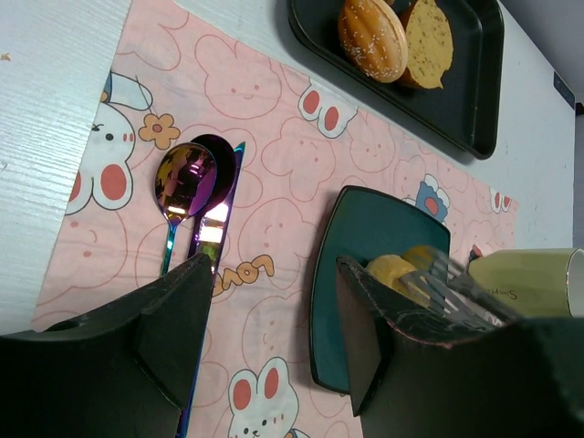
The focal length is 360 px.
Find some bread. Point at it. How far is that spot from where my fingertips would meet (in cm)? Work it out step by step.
Where the fingertips would meet: at (272, 262), depth ≈ 14.9 cm
Bread: at (371, 34), depth ≈ 30.9 cm
Forward = object depth - fingertip depth = 30.9 - 14.9 = 16.0 cm
Right of the fingertips ≈ 8.1 cm
Down from the fingertips ≈ -18.0 cm
Total distance = √(forward² + right² + down²) = √(16.0² + 8.1² + (-18.0)²) = 25.4 cm
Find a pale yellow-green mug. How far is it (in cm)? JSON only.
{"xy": [538, 282], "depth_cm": 37.5}
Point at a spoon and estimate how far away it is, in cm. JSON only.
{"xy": [187, 169], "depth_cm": 22.7}
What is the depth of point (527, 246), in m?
0.56
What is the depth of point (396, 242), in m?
0.35
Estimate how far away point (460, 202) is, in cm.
45.5
